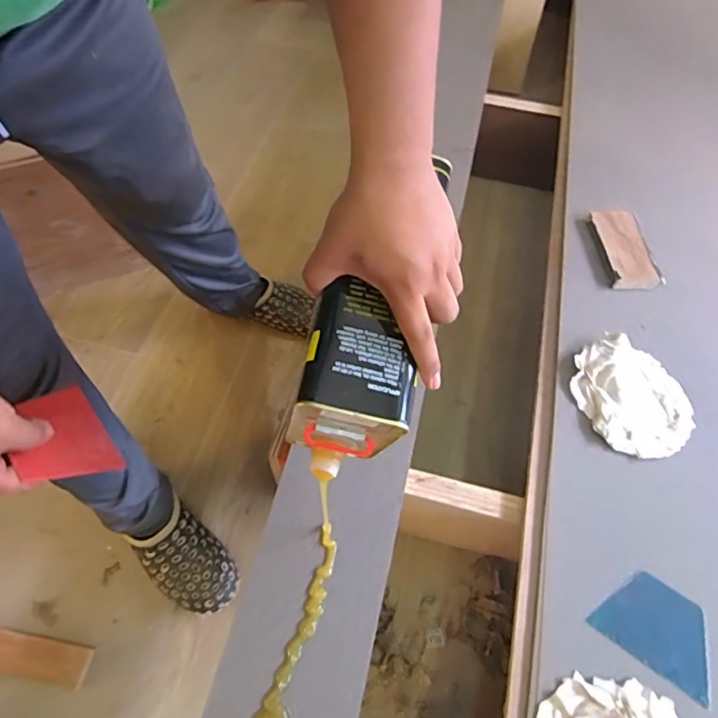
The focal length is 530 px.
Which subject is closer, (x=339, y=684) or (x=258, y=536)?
(x=339, y=684)

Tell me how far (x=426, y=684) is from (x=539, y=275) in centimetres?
82.9

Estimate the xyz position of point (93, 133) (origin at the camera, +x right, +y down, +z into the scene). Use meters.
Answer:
(-0.267, -0.227, 0.532)

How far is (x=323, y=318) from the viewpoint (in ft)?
1.333

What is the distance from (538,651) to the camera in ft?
1.968

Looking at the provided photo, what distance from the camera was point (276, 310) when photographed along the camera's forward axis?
106.3cm

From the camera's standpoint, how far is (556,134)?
1.170 m

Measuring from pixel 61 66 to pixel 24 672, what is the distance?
0.788 meters

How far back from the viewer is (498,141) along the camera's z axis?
1261 millimetres

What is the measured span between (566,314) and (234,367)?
24.67 inches

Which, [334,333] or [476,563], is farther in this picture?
[476,563]

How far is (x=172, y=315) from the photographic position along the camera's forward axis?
3.620 ft

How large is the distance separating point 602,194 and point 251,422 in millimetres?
920

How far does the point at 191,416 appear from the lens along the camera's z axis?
1001mm

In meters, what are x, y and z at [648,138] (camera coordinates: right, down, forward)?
(0.670, -0.510, 1.227)

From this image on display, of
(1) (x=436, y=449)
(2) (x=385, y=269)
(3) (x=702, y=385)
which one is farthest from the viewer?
(1) (x=436, y=449)

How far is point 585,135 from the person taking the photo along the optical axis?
4.244 ft

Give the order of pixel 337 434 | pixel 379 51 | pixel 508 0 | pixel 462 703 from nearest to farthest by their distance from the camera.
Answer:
pixel 379 51 → pixel 337 434 → pixel 462 703 → pixel 508 0

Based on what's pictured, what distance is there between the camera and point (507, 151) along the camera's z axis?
1.251 m

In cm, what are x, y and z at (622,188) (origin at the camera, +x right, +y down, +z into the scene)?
(57.8, -37.3, 116.1)

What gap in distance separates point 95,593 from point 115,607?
0.040 metres

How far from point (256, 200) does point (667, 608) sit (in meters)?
1.223
